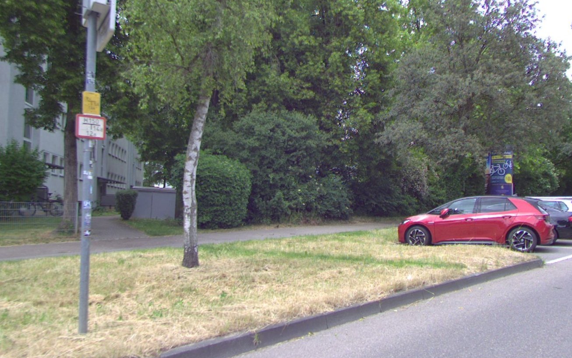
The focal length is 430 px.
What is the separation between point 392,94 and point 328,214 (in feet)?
20.5

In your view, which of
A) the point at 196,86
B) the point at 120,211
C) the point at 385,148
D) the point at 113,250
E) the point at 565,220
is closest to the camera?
the point at 196,86

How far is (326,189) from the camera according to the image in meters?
21.2

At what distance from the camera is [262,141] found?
18935mm

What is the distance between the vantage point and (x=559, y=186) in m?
39.8

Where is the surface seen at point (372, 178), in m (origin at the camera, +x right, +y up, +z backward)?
(4.98, 0.03, -25.34)

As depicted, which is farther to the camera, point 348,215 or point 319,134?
point 348,215

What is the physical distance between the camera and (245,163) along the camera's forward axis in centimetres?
1888

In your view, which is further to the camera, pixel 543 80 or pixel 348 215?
pixel 348 215

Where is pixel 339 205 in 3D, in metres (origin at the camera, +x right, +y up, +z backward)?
(2.64, -1.27, -21.50)

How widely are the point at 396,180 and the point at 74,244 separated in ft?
63.4

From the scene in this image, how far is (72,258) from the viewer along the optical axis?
9.08 m

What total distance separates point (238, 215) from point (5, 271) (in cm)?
1083

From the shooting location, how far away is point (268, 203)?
771 inches

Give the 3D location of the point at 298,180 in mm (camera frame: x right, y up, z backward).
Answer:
(608, -63, -20482)

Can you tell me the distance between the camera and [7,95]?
19.1 m

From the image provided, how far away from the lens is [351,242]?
39.6ft

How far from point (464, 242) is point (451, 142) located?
10204 mm

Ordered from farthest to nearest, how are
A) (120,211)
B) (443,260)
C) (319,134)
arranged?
(319,134) > (120,211) > (443,260)

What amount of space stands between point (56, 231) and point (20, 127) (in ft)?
29.2

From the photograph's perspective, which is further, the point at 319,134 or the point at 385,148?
the point at 385,148

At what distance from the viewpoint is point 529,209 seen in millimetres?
11872

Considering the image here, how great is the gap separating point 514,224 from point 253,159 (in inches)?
415
